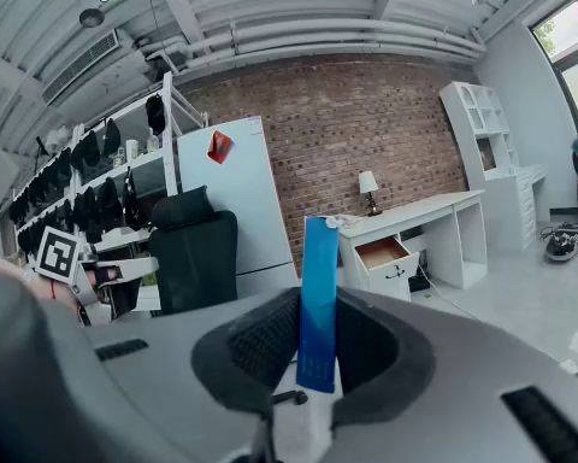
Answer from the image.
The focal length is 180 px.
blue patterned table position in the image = No blue patterned table in view
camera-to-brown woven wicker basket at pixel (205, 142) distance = Not found
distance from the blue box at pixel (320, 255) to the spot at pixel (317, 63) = 2133 mm
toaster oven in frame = NO
